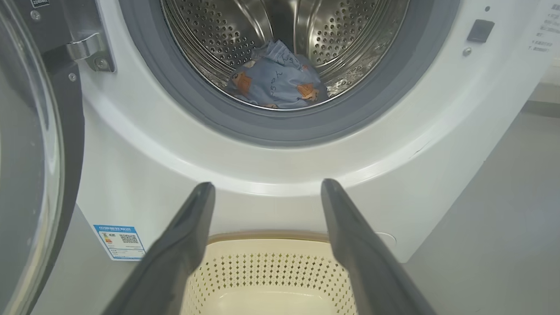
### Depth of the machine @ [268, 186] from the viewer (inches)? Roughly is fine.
15 in

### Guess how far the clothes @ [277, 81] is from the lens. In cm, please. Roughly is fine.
42 cm

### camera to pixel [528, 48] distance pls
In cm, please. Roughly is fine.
26 cm

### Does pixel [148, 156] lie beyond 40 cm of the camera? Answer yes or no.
No

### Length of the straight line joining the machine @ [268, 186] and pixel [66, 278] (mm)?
411 mm

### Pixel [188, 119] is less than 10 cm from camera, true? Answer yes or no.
No

